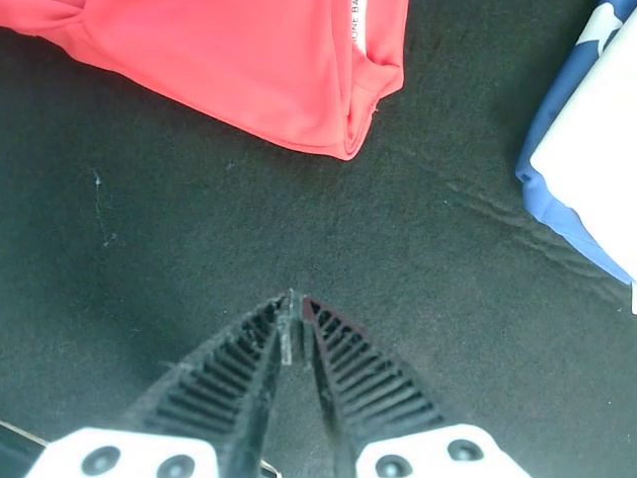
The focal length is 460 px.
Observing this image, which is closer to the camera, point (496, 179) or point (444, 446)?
point (444, 446)

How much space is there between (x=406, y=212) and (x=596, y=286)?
135 millimetres

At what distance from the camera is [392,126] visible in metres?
0.264

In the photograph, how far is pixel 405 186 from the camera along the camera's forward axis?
0.270 metres

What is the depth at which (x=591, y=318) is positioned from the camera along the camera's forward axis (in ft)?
0.962

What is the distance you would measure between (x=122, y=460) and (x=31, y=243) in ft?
0.754

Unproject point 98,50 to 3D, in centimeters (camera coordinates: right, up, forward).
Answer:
(-10.8, 9.3, 22.9)

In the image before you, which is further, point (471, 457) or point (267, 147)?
point (267, 147)

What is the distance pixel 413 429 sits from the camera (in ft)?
0.273

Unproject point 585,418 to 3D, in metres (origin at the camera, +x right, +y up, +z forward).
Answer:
(0.180, -0.121, 0.304)

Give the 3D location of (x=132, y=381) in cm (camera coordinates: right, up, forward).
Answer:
(-11.2, -8.5, 27.8)

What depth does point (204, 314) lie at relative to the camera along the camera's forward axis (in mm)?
274

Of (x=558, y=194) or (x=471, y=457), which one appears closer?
(x=471, y=457)

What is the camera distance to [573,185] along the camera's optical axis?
233mm

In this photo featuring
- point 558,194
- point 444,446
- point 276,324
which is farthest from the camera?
point 558,194

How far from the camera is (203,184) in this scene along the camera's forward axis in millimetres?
262

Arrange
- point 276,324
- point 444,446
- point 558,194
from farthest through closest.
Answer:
point 558,194 > point 276,324 > point 444,446

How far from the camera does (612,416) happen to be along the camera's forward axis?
0.305 m

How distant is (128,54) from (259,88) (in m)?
0.065

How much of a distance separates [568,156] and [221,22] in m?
0.186

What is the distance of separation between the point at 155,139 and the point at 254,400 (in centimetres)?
20.2

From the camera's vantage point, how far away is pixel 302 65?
0.231m

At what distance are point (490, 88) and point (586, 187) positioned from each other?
7.9 cm
